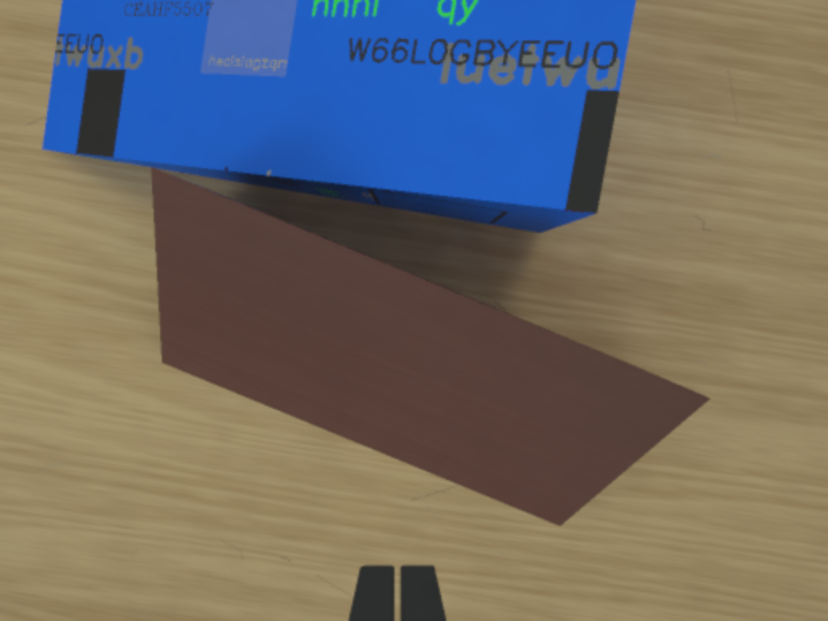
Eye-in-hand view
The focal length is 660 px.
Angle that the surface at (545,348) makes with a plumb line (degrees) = 44
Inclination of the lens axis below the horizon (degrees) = 87
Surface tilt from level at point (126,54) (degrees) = 23
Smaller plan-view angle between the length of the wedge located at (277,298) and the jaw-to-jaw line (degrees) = 22
